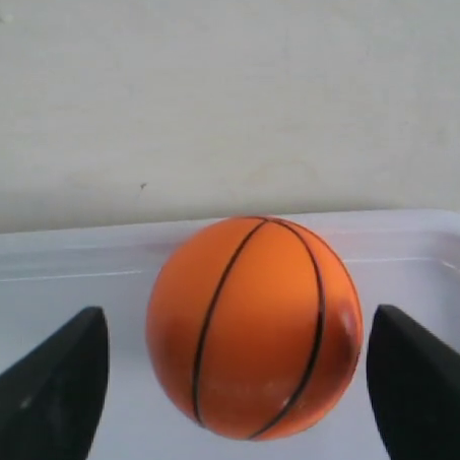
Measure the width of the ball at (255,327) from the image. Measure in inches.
Roughly 2.1 in.

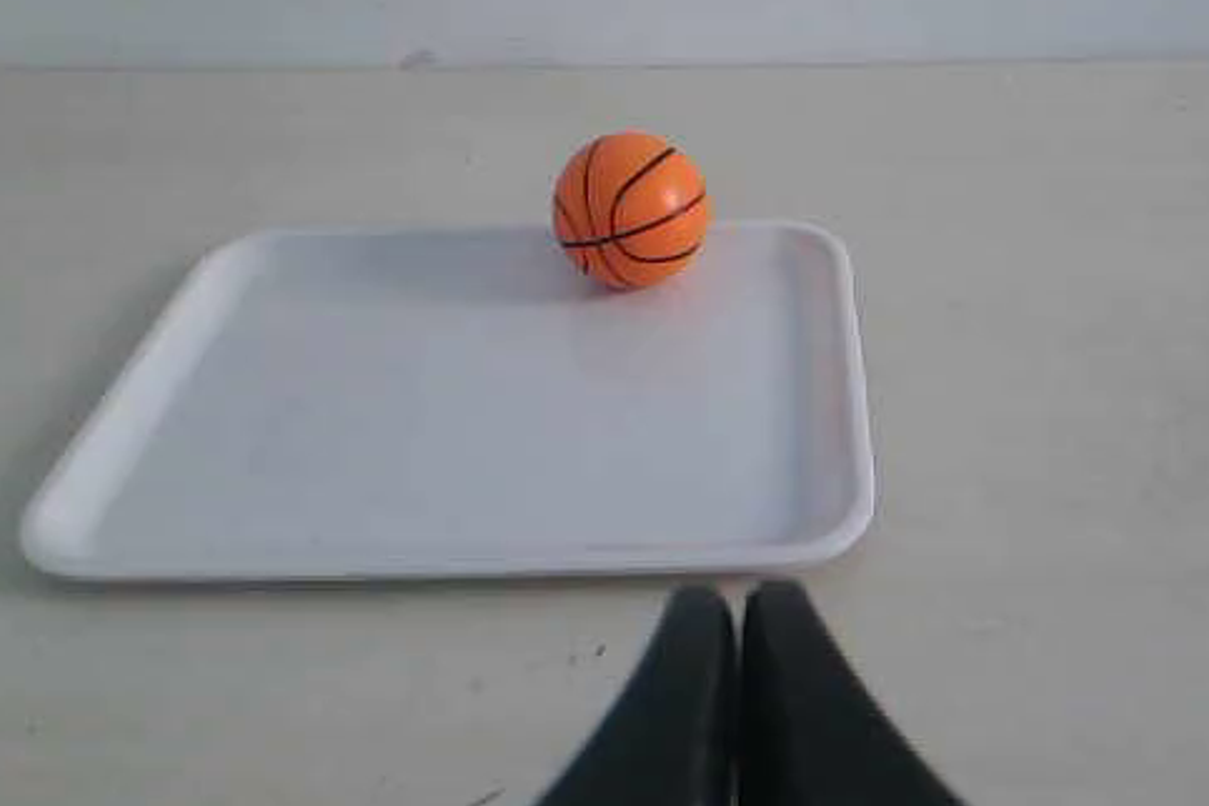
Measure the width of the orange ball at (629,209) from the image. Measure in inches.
Roughly 2.3 in.

